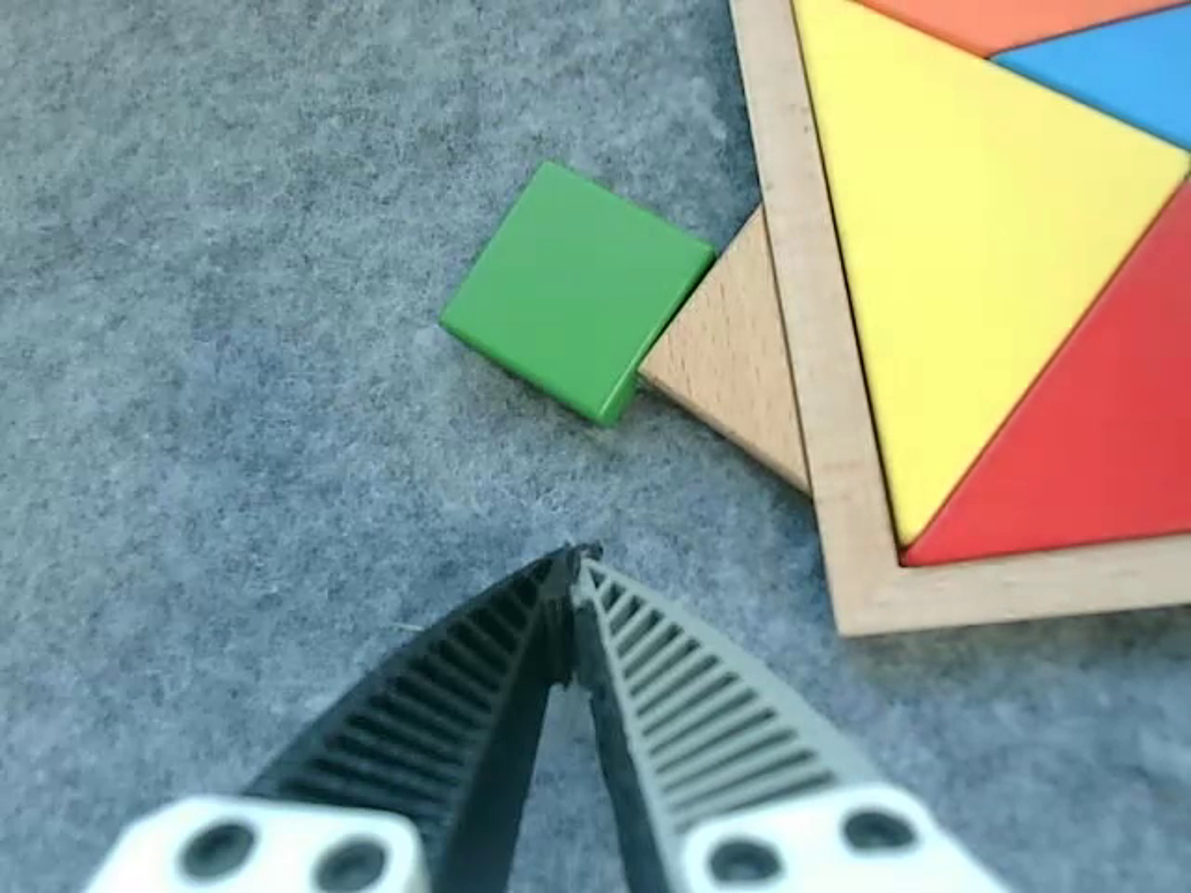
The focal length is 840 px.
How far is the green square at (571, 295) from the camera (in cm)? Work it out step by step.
Real size ≈ 3.4 cm
Edges: (523, 377), (628, 201)
Size in pixels = sqrt((628 - 523)^2 + (377 - 201)^2) = 205 px
Depth = focal length * real size / size in pixels = 840 * 3.4 / 205 = 13.9 cm
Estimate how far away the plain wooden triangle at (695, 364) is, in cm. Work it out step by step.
Real size ≈ 2.3 cm
Edges: (641, 374), (785, 349)
Size in pixels = sqrt((785 - 641)^2 + (374 - 349)^2) = 146 px
Depth = focal length * real size / size in pixels = 840 * 2.3 / 146 = 13.2 cm
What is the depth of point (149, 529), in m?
0.168
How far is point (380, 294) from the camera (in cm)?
16.3
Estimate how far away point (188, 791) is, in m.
0.154
